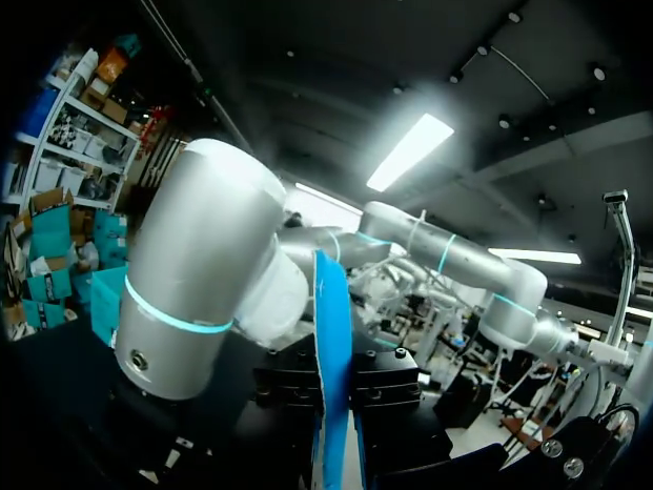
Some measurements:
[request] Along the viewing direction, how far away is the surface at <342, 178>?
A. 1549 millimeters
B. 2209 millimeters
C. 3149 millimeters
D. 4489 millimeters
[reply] D
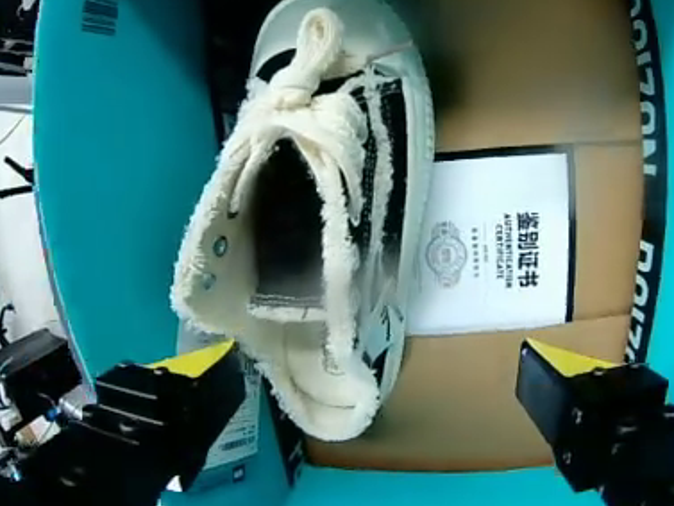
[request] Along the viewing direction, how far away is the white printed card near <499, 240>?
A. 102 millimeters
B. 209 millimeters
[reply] B
